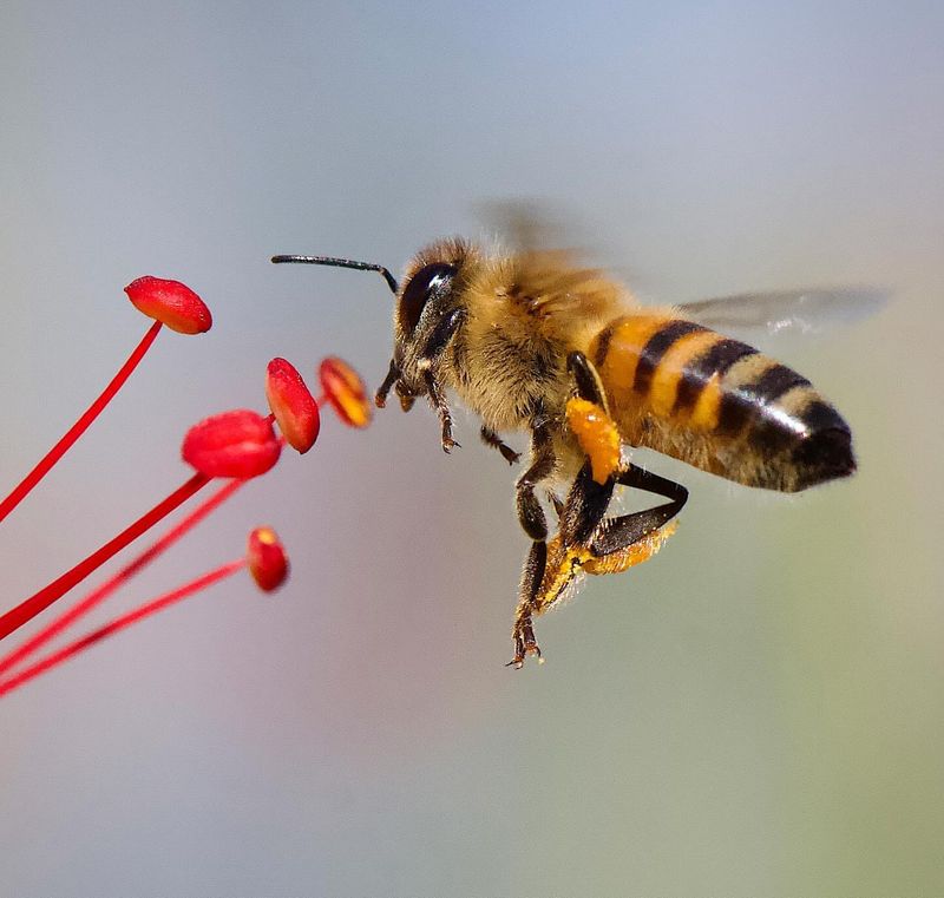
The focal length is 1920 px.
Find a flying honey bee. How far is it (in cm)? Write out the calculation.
Pixel: (603, 394)
Edge pixels: (277, 257), (853, 470)
Size in pixels = sqrt((853 - 277)**2 + (470 - 257)**2) = 614 px
Physical size ~ 1.6 cm
Distance from the camera = focal length * physical size / size in pixels = 1920 * 1.6 / 614 = 5.0 cm
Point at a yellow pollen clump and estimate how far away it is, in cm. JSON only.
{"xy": [595, 437], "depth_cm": 5.0}
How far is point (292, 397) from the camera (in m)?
0.045
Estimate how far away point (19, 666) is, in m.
0.046
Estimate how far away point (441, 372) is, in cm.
5.3
